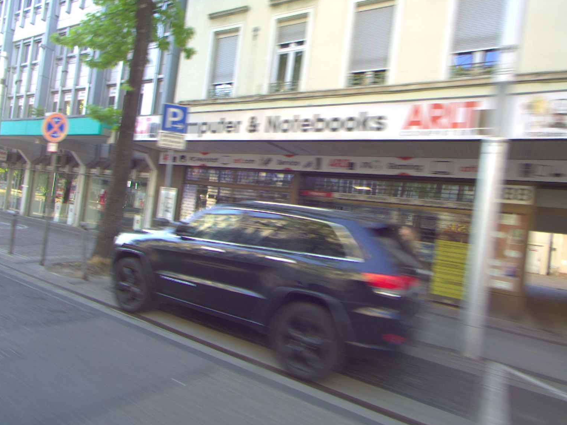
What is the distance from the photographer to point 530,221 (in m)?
7.32

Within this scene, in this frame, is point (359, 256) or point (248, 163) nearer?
point (359, 256)

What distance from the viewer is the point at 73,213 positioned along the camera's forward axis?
16.0 meters

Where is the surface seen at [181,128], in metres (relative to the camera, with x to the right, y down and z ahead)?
(-2.24, -1.79, 8.15)

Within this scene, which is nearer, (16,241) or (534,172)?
(534,172)

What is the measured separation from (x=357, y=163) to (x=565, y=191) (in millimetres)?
4399

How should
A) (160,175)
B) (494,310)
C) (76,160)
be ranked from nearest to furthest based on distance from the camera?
(494,310), (160,175), (76,160)

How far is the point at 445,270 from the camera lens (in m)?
8.32

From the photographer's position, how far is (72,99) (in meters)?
17.7

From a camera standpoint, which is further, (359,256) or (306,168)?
(306,168)

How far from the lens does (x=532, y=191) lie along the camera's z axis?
291 inches

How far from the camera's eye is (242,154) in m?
11.3

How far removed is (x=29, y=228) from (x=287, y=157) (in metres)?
10.3

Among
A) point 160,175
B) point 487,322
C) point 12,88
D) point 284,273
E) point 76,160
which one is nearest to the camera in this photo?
point 284,273

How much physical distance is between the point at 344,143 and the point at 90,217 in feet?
42.8

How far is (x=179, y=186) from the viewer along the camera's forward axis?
12713 millimetres

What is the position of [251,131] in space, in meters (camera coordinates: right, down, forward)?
(-0.79, -1.90, 9.00)

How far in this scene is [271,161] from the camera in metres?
10.7

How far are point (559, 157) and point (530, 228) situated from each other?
1417 millimetres

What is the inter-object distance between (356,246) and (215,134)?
6.76 metres

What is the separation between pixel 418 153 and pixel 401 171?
22.1 inches

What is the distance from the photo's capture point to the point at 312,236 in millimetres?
4020

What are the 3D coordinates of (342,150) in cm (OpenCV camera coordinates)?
(143, -145, 885)
